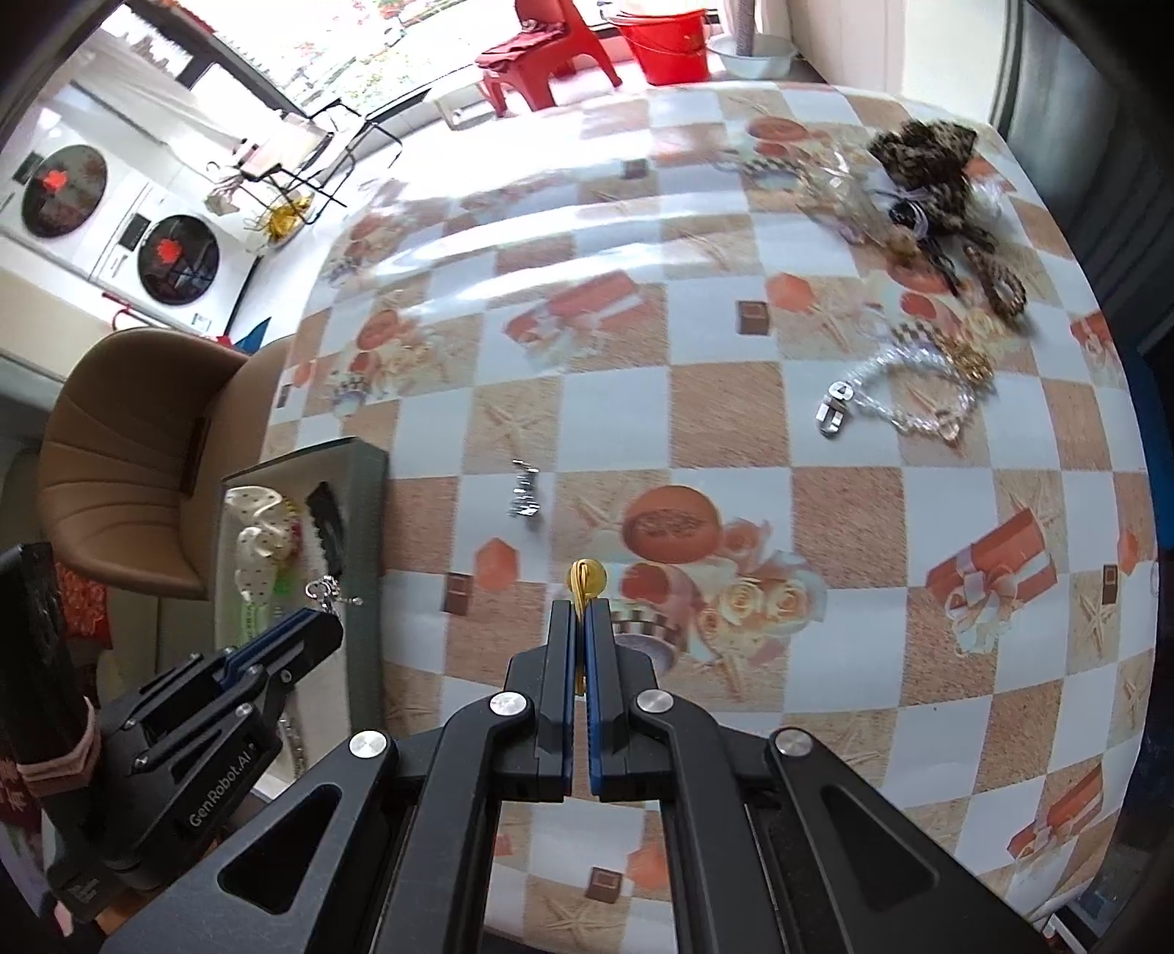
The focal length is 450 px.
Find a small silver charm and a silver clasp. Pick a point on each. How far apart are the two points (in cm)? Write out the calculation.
Small silver charm: pixel (523, 505), depth ≈ 26.6 cm
Silver clasp: pixel (833, 409), depth ≈ 21.5 cm
Offset in the image plane ≈ 18.0 cm
Depth offset = 26.6 - 21.5 = 5.1 cm
Total distance = √(offset in the image plane² + depth offset²) = √(18.0² + 5.1²) = 18.7 cm
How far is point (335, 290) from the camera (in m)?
0.395
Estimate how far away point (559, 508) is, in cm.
25.8
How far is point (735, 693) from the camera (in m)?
0.204
